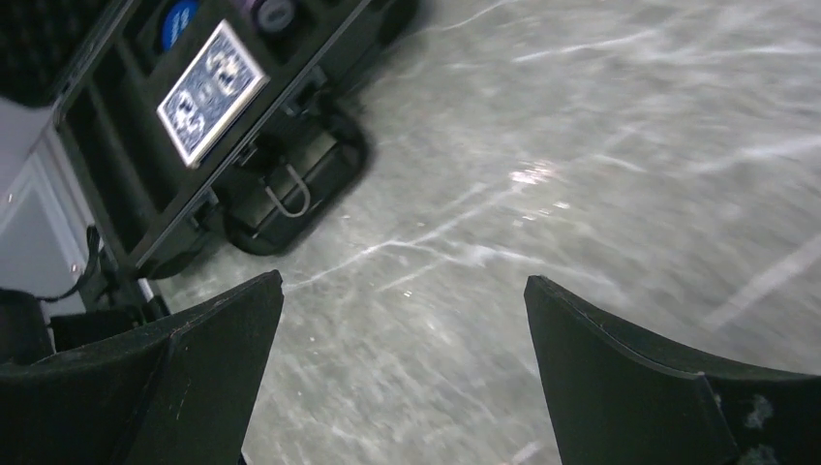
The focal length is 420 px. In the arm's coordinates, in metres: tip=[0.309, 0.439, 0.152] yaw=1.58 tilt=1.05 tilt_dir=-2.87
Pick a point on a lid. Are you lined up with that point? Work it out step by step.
Lid: pixel (46, 26)
Where the gripper would land if lowered straight down: (498, 283)
Offset right in the image ~ -0.376 m
Offset up in the image ~ 0.226 m
Image right, in the arm's axes = (cos(yaw), sin(yaw)) = (cos(1.58), sin(1.58)) = (-0.009, 1.000)
Image up, in the arm's axes = (-sin(yaw), cos(yaw)) = (-1.000, -0.009)
Move = offset right * image right + offset up * image up = -0.376 * (-0.009, 1.000) + 0.226 * (-1.000, -0.009) = (-0.223, -0.378) m
Goal = tip + move = (0.309, 0.439) + (-0.223, -0.378) = (0.086, 0.061) m
Length of the move = sqrt((-0.223)**2 + (-0.378)**2) = 0.439 m
Lined up (within 0.02 m)? 0.439 >= 0.02, so no
